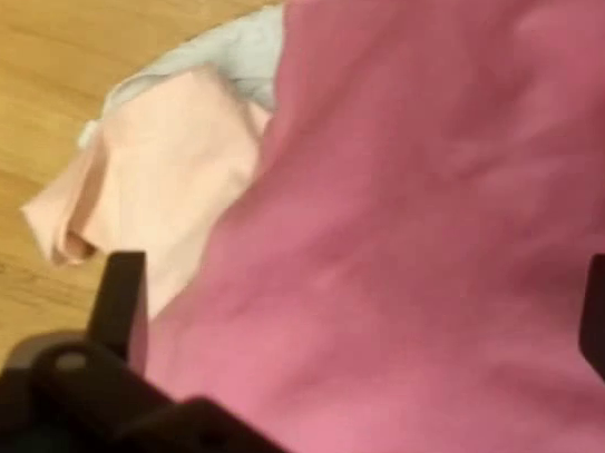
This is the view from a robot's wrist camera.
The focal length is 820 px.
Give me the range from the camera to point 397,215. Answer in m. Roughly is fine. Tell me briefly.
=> In this image, the depth of point 397,215 is roughly 0.23m.
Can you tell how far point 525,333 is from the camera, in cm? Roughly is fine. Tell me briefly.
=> Point 525,333 has a depth from the camera of 22cm.
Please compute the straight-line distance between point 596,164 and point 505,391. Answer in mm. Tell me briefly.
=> In the real scene, point 596,164 and point 505,391 are separated by 63mm, point to point.
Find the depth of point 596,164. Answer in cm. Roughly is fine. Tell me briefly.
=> Along the camera's viewing axis, point 596,164 is 22cm out.
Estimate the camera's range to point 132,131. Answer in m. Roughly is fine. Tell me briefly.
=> Measured from the camera, point 132,131 is 0.32m away.
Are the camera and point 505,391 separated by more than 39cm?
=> No.
